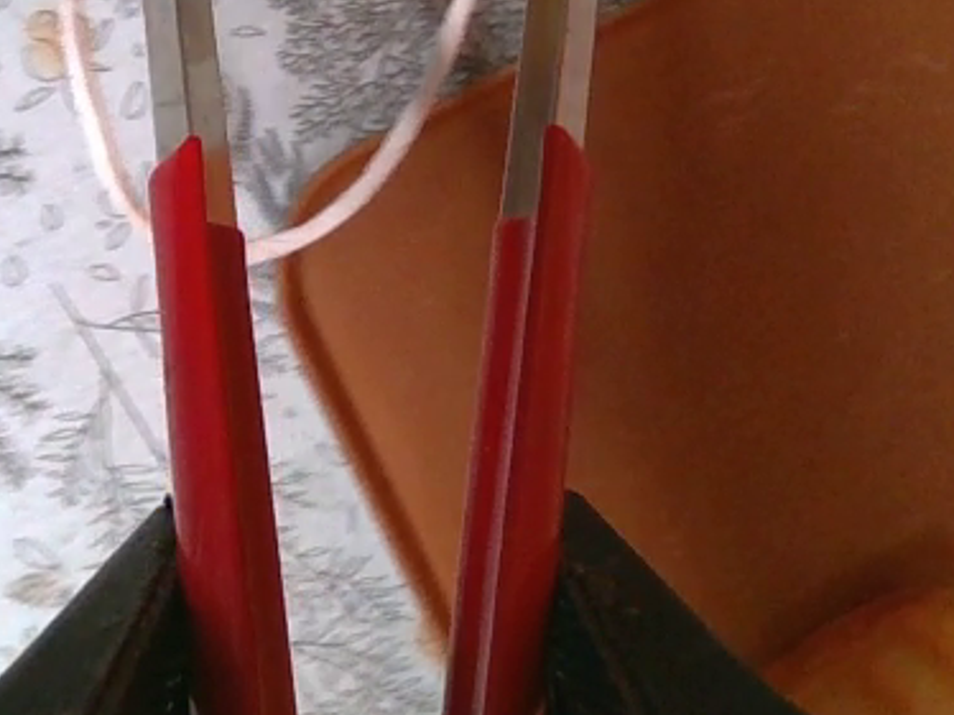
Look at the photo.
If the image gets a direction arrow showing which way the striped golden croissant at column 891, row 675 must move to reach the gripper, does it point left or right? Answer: left
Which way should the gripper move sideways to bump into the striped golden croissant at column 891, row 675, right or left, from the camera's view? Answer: right
